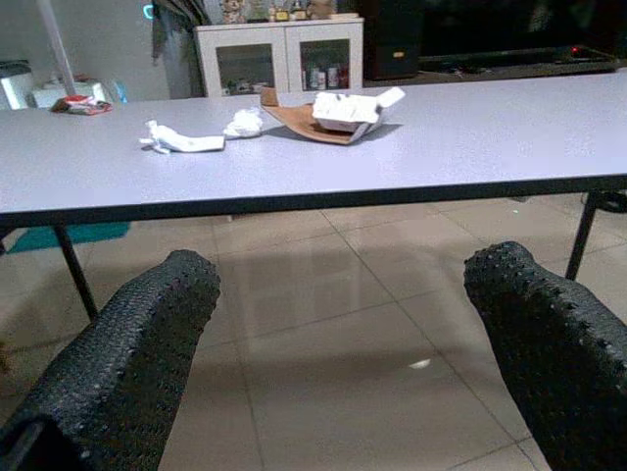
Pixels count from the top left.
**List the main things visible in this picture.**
Table, crumpled white items, brown piece, cabinet, dark screen, tiled floor, gripper fingers

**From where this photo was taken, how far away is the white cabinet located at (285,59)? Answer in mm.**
1519

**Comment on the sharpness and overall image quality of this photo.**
The image is somewhat soft and grainy, though the main objects are still easy to make out.

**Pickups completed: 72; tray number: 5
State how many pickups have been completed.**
72 pickups have been completed.

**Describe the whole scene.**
Two dark, textured gripper fingers reach in from the bottom corners, facing a pale table with dark edges and legs. Crumpled white items and a piece of brown material lie on the table. Behind it are a white cabinet with glass doors and a large dark screen, and the floor is covered in glossy tiles.

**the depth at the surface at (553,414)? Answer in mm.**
70

